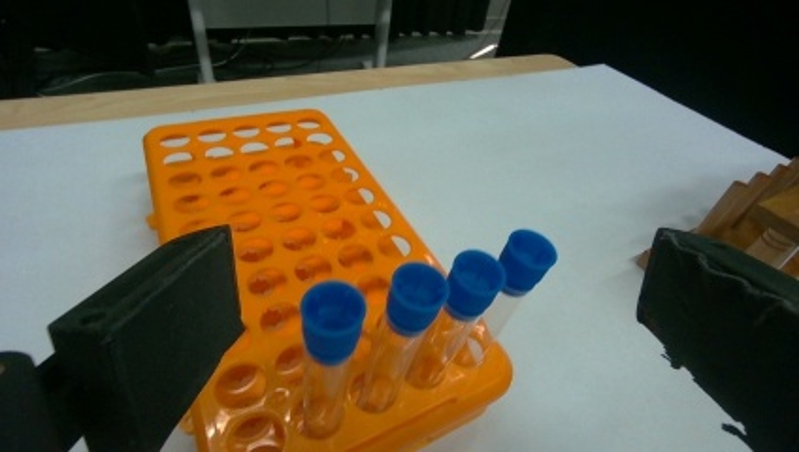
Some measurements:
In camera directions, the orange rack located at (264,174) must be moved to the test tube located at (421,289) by 8.9 centimeters right, 5.0 centimeters down and 13.5 centimeters back.
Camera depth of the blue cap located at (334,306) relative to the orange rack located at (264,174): closer.
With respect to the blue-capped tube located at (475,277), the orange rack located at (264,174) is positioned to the left in the frame.
